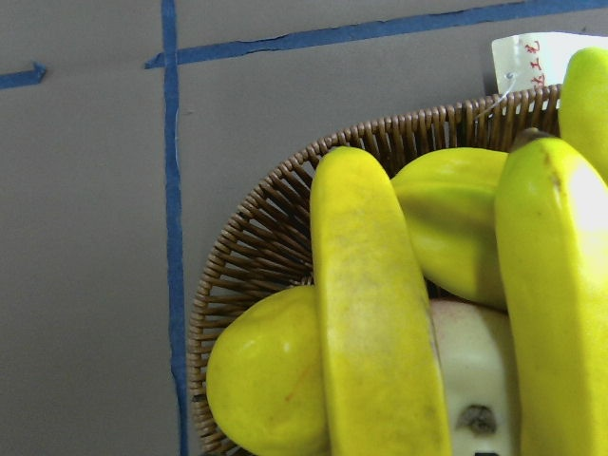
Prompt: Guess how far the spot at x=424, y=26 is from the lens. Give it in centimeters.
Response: 25.9cm.

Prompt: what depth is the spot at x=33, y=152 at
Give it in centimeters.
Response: 28.5cm.

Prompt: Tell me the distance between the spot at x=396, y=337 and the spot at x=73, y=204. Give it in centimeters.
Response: 22.8cm.

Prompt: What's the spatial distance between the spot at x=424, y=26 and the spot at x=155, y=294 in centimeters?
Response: 22.6cm.

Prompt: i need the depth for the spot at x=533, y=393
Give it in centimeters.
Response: 13.9cm.

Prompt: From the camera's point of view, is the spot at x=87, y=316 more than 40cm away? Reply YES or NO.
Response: NO.

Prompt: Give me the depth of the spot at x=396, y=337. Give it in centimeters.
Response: 14.2cm.

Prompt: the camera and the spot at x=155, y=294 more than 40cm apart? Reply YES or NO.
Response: NO.

